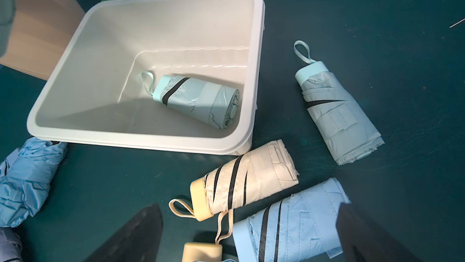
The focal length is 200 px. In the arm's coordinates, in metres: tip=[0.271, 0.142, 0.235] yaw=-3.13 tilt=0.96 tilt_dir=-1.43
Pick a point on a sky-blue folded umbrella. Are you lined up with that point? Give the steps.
Sky-blue folded umbrella: at (291, 234)
Where the gripper would land if lowered straight down: (274, 222)
Offset right in the image ≈ 0.022 m
Offset up in the image ≈ -0.012 m
Image right, in the arm's axes = (cos(yaw), sin(yaw)) = (cos(-3.13), sin(-3.13)) = (-1.000, -0.012)
Image up, in the arm's axes = (-sin(yaw), cos(yaw)) = (0.012, -1.000)
Move = offset right × image right + offset up × image up = 0.022 × (-1.000, -0.012) + (-0.012) × (0.012, -1.000) = (-0.022, 0.012) m
New position = tip + move = (0.271, 0.142) + (-0.022, 0.012) = (0.249, 0.154) m
Distance to move = √((-0.022)² + 0.012²) = 0.025 m
Lined up (within 0.02 m)? 0.025 ≥ 0.02, so no
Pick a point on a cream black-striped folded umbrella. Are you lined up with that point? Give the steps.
Cream black-striped folded umbrella: at (248, 181)
Where the gripper would land if lowered straight down: (274, 222)
Offset right in the image ≈ -0.033 m
Offset up in the image ≈ 0.048 m
Image right, in the arm's axes = (cos(yaw), sin(yaw)) = (cos(-3.13), sin(-3.13)) = (-1.000, -0.012)
Image up, in the arm's axes = (-sin(yaw), cos(yaw)) = (0.012, -1.000)
Move = offset right × image right + offset up × image up = -0.033 × (-1.000, -0.012) + 0.048 × (0.012, -1.000) = (0.034, -0.048) m
New position = tip + move = (0.271, 0.142) + (0.034, -0.048) = (0.305, 0.094) m
Distance to move = √(0.034² + (-0.048)²) = 0.059 m
Lined up (within 0.02 m)? 0.059 ≥ 0.02, so no
